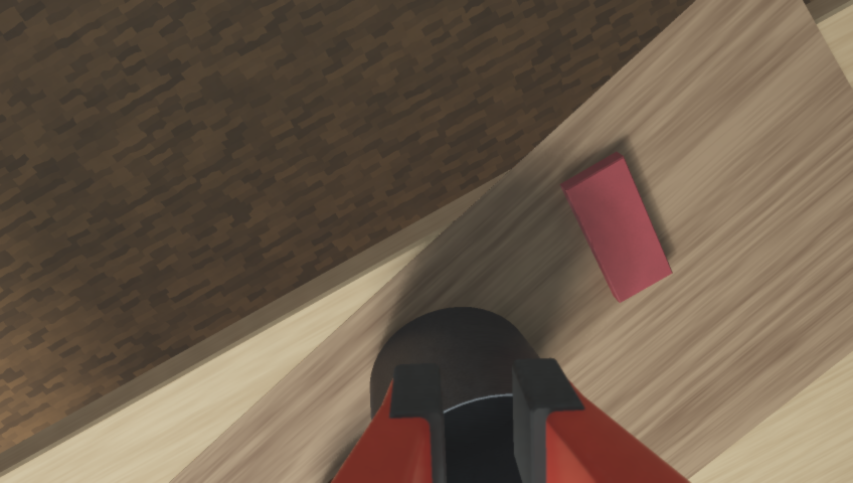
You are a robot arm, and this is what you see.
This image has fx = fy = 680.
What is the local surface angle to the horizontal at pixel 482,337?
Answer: 87°
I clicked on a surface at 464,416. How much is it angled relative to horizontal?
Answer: 0°
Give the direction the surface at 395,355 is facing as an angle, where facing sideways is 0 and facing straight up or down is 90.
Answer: 4°
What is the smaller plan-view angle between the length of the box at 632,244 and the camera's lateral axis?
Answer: 61°
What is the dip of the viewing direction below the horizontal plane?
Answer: 64°
